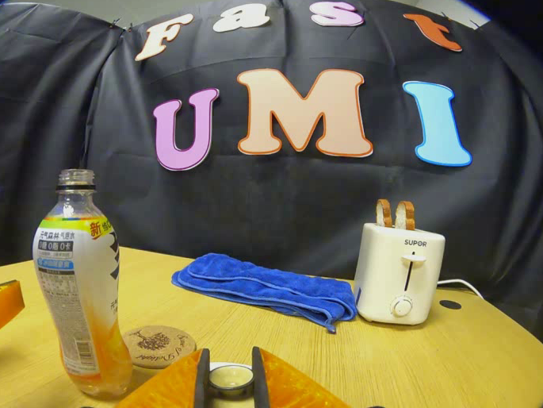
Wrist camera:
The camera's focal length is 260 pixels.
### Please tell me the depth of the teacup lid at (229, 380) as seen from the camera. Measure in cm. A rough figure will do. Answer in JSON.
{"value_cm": 10}

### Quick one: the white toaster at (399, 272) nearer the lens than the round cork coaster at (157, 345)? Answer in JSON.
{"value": false}

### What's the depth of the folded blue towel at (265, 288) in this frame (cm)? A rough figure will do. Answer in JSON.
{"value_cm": 42}

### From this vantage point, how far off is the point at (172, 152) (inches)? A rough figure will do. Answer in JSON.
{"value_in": 34}

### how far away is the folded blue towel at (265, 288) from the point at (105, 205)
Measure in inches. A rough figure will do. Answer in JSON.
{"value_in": 36}

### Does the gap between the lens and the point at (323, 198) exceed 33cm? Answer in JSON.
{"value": true}

